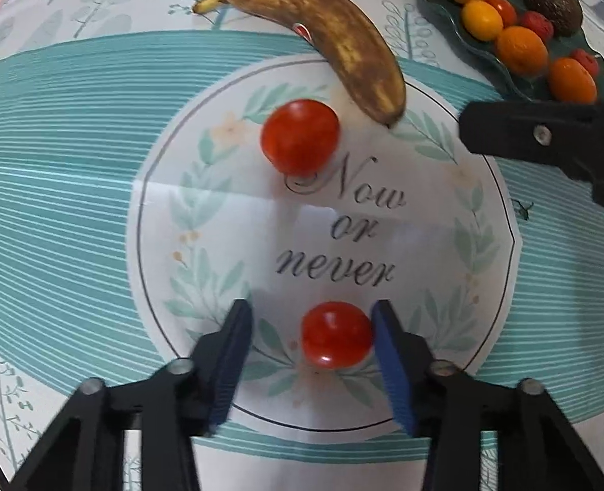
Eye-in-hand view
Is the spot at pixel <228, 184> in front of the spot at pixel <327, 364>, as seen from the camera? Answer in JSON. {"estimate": false}
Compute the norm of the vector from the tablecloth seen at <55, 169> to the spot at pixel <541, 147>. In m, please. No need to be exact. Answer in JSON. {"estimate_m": 0.22}
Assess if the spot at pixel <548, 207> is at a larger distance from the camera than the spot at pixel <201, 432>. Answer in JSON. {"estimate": true}
